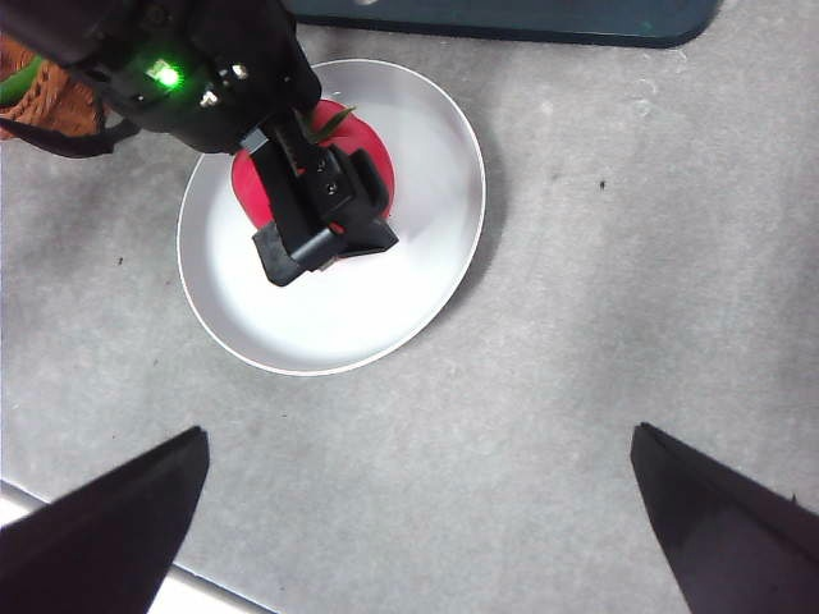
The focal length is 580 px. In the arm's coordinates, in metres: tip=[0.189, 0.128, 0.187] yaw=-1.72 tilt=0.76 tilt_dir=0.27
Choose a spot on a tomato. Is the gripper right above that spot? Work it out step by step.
Tomato: pixel (365, 137)
Where the gripper would land: (545, 472)
Error right in the image ≈ -0.062 m
Error up in the image ≈ 0.146 m
Image right, in the arm's axes = (cos(yaw), sin(yaw)) = (cos(-1.72), sin(-1.72)) = (-0.149, -0.989)
Image up, in the arm's axes = (-sin(yaw), cos(yaw)) = (0.989, -0.149)
Move = error right × image right + error up × image up = -0.062 × (-0.149, -0.989) + 0.146 × (0.989, -0.149) = (0.154, 0.040) m
New position = tip + move = (0.189, 0.128) + (0.154, 0.040) = (0.343, 0.168) m
Distance to move = √(0.154² + 0.040²) = 0.159 m
Lined up (within 0.02 m)? 0.159 ≥ 0.02, so no
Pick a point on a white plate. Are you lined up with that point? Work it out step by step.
White plate: pixel (422, 269)
Where the gripper would land: (545, 472)
Error right in the image ≈ -0.057 m
Error up in the image ≈ 0.105 m
Image right, in the arm's axes = (cos(yaw), sin(yaw)) = (cos(-1.72), sin(-1.72)) = (-0.149, -0.989)
Image up, in the arm's axes = (-sin(yaw), cos(yaw)) = (0.989, -0.149)
Move = error right × image right + error up × image up = -0.057 × (-0.149, -0.989) + 0.105 × (0.989, -0.149) = (0.112, 0.041) m
New position = tip + move = (0.189, 0.128) + (0.112, 0.041) = (0.301, 0.169) m
Distance to move = √(0.112² + 0.041²) = 0.119 m
Lined up (within 0.02 m)? 0.119 ≥ 0.02, so no
